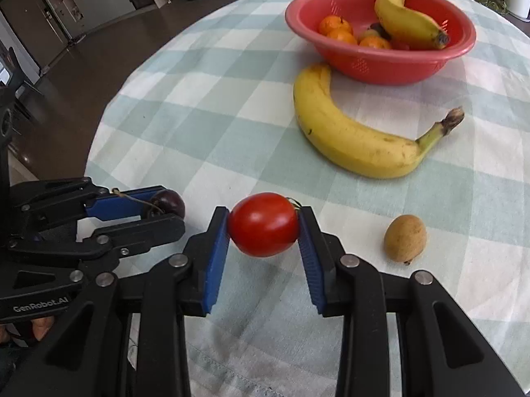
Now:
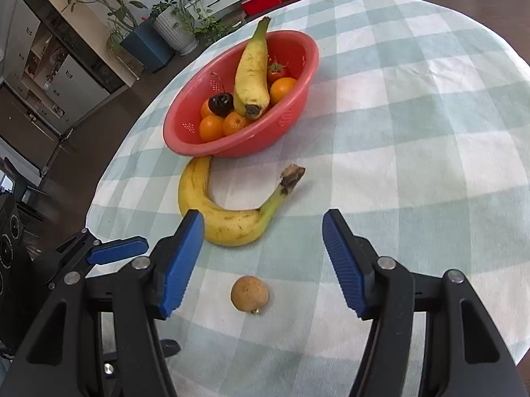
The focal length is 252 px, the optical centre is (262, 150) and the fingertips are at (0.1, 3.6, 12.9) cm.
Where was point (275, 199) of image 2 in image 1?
[434, 137]
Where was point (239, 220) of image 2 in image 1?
[402, 146]
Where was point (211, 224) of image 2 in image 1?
[364, 141]
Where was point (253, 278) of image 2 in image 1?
[418, 219]
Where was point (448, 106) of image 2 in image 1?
out of view
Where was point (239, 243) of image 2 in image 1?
[387, 175]
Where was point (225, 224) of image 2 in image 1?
[385, 146]
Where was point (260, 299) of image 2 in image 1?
[425, 245]
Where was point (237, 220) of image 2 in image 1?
[399, 145]
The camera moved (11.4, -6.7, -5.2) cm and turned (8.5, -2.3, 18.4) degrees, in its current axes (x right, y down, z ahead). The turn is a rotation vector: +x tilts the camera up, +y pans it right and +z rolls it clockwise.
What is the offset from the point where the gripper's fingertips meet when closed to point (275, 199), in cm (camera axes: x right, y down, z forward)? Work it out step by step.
In image 1: (434, 137)
Lens distortion: too large to triangulate
Depth by eye ≈ 20.1 cm
Right of the camera = (x − centre x) × depth / focal length = (275 − 262) × 20.1 / 252 = 1.0 cm
Down from the camera = (y − centre y) × depth / focal length = (199 − 150) × 20.1 / 252 = 3.9 cm
Offset = (right, down, depth) − fingertips = (1.0, 3.9, 20.1) − (0.1, 3.6, 12.9) = (0.9, 0.3, 7.2) cm
Would closing now pinch that exact spot? no
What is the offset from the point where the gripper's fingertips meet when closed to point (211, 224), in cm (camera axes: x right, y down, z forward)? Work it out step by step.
In image 1: (364, 141)
Lens distortion: small
Corrected for the turn = (364, 141) rotated by (-8.5, 2.3, -18.4) degrees = (373, 144)
Parallax in x = 373 − 211 = 162 px
Pixels from centre = 373 − 262 = 111 px
Depth = (focal length × move right − pixels from centre × move ahead) / parallax = (252 × 11.4 − 111 × (-5.2)) / 162 = (2872.8 − (-577.2)) / 162 = 3450 / 162 = 21.3 cm
Right of the camera ≈ -4.5 cm
Down from the camera ≈ 6.5 cm
Offset = (right, down, depth) − fingertips = (-4.5, 6.5, 21.3) − (0.1, 3.6, 12.9) = (-4.6, 2.9, 8.4) cm
Would closing now pinch that exact spot? no
